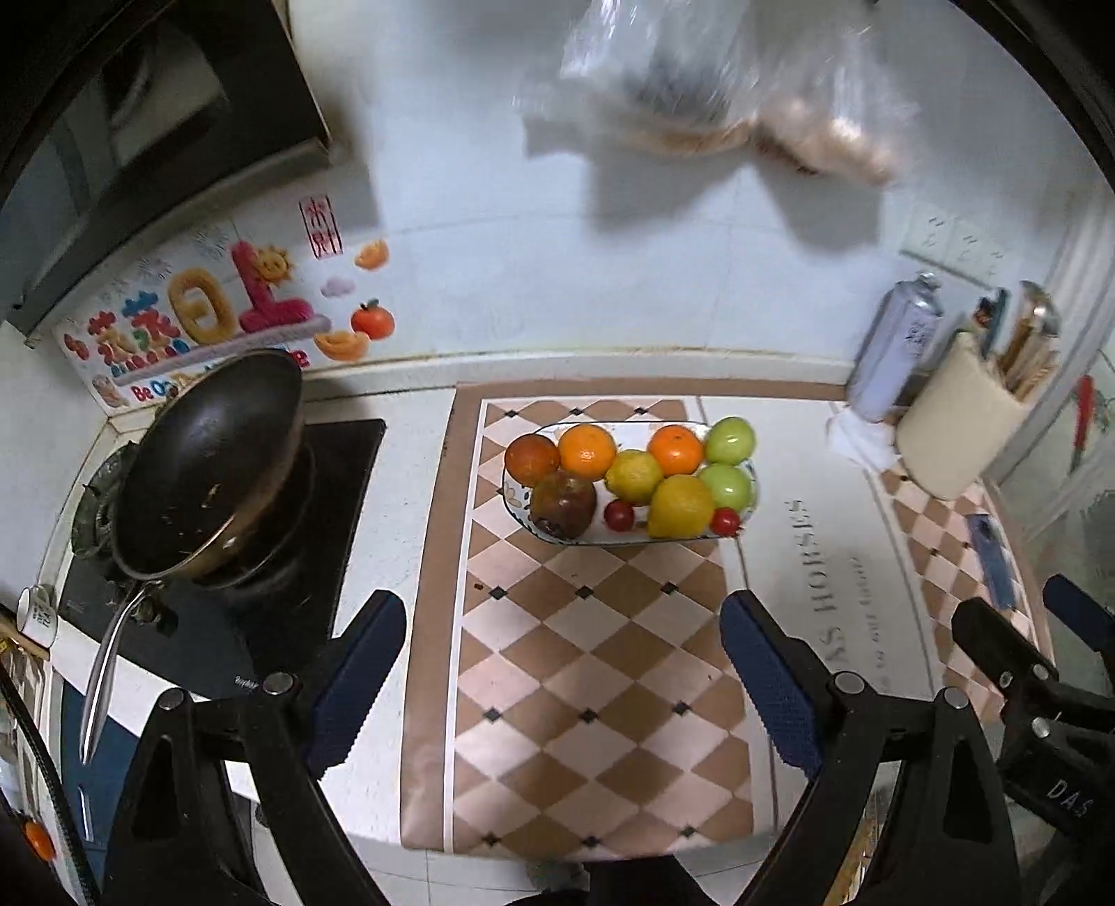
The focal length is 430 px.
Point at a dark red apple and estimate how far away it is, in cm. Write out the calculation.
Pixel: (563, 504)
Endpoints: (530, 491), (593, 518)
Size in pixels = sqrt((593 - 530)^2 + (518 - 491)^2) = 69 px
Real size ≈ 6.3 cm
Depth = focal length * real size / size in pixels = 430 * 6.3 / 69 = 39.3 cm
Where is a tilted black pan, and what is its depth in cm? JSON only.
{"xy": [210, 461], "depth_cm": 42.1}
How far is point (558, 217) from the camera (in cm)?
40.1
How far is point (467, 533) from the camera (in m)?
0.441
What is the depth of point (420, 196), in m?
0.366
